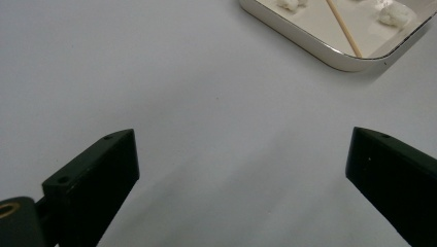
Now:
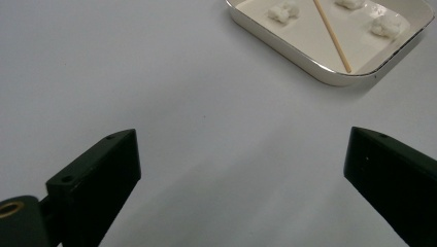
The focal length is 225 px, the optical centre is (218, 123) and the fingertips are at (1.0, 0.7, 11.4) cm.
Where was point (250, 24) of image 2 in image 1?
[261, 9]
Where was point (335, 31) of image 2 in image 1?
[344, 20]
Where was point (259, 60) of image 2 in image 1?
[269, 45]
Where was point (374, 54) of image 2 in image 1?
[383, 41]
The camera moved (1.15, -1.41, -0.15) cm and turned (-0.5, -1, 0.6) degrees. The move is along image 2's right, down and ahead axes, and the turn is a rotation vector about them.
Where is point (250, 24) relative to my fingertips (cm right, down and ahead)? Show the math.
In image 1: (261, 9)
Lens distortion: small
Corrected for the turn = (261, 9) rotated by (0.5, 1, -0.6) degrees = (264, 6)
Shift in y = 6 - 24 = -18 px
Pixels from centre = 6 - 123 = -117 px
Depth = (focal length * move down - pixels from centre * move ahead) / shift = (225 * (-1.41) - (-117) * (-0.15)) / (-18) = (-317.25 - 17.55) / (-18) = -334.8 / (-18) = 18.6 cm
Right of the camera = (x - centre x) * depth / focal length = (250 - 218) * 18.6 / 225 = 2.6 cm
Down from the camera = (y - centre y) * depth / focal length = (24 - 123) * 18.6 / 225 = -8.2 cm
From the fingertips = (right, down, depth) - fingertips = (2.6, -8.2, 18.6) - (1.0, 0.7, 11.4) = (1.6, -8.9, 7.2) cm
Between the fingers? no
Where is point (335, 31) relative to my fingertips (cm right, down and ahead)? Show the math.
In image 1: (344, 20)
Lens distortion: small
Corrected for the turn = (344, 20) rotated by (0.5, 1, -0.6) degrees = (349, 15)
Shift in y = 15 - 31 = -16 px
Pixels from centre = 15 - 123 = -108 px
Depth = (focal length * move down - pixels from centre * move ahead) / shift = (225 * (-1.41) - (-108) * (-0.15)) / (-16) = (-317.25 - 16.2) / (-16) = -333.45 / (-16) = 20.8 cm
Right of the camera = (x - centre x) * depth / focal length = (335 - 218) * 20.8 / 225 = 10.8 cm
Down from the camera = (y - centre y) * depth / focal length = (31 - 123) * 20.8 / 225 = -8.5 cm
From the fingertips = (right, down, depth) - fingertips = (10.8, -8.5, 20.8) - (1.0, 0.7, 11.4) = (9.8, -9.2, 9.4) cm
Between the fingers? no
